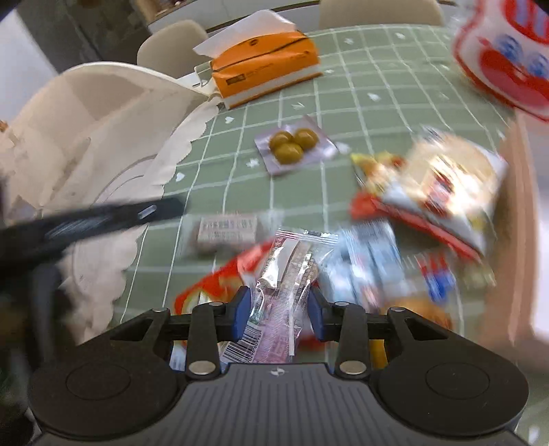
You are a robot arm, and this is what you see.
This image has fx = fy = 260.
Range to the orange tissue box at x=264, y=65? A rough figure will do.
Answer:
30cm
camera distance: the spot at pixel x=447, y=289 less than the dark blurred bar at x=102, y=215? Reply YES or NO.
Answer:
NO
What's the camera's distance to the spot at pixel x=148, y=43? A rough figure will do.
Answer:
83cm
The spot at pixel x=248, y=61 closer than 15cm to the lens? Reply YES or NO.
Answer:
NO
